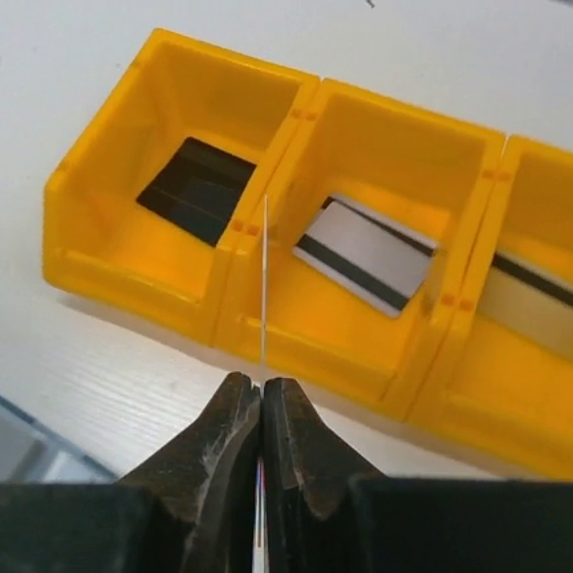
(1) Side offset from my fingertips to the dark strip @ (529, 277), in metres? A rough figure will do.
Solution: Close to 0.18 m right.
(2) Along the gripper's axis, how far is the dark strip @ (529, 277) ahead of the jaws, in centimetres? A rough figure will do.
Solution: Still 19 cm.
